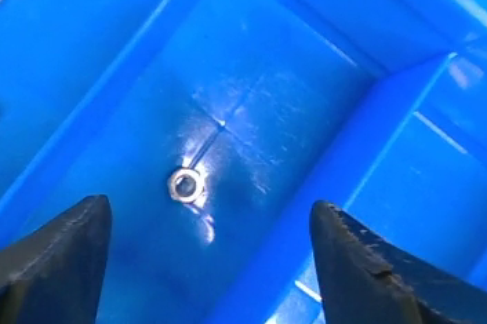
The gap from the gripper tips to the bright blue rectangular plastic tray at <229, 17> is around 4 inches.
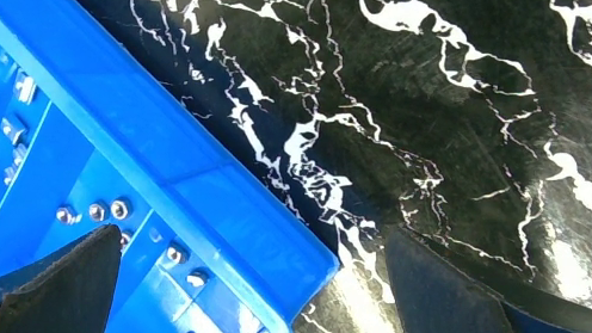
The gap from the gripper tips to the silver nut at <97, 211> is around 8 inches.
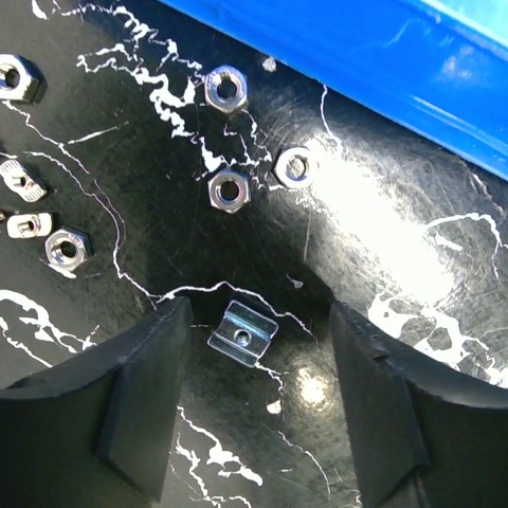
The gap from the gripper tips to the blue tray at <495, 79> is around 4 inches.
